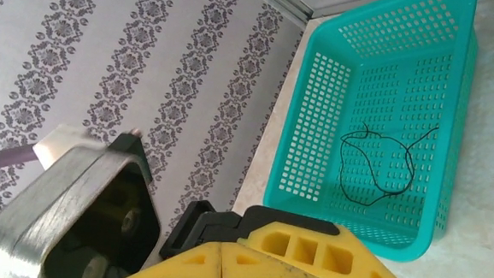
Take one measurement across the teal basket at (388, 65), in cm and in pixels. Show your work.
True size ≈ 25.1 cm
Opposite edges: (295, 84), (463, 124)
Size in pixels = √((463 − 295)² + (124 − 84)²) = 173 px
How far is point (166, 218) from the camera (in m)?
0.789
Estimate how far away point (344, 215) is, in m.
0.530
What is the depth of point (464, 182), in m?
0.413
